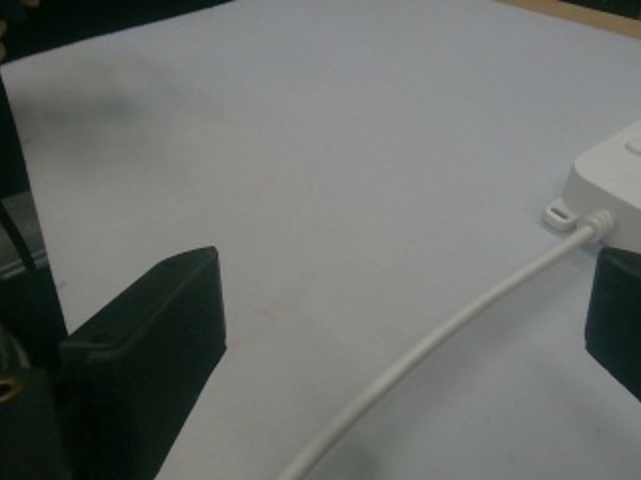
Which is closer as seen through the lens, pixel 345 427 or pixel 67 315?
pixel 345 427

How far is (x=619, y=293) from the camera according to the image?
8.0cm

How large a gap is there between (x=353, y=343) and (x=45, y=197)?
25.1cm

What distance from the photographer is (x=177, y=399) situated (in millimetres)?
75

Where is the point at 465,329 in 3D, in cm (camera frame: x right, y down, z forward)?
(6.8, 4.1, 19.7)

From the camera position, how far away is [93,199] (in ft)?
1.015

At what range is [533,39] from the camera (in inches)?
16.08

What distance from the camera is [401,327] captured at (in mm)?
203

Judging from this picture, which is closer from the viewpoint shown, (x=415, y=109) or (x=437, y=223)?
(x=437, y=223)

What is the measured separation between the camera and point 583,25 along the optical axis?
426 millimetres

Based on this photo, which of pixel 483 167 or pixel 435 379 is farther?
pixel 483 167

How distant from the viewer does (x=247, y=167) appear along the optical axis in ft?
1.030

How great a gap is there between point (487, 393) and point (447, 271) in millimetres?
68

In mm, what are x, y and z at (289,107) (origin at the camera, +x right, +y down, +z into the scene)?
(-25, -112, 370)

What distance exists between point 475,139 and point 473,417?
20.3 cm

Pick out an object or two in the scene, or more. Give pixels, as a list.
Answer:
- cord (445, 331)

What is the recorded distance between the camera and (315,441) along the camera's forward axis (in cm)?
15.0

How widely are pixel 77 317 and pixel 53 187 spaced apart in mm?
136
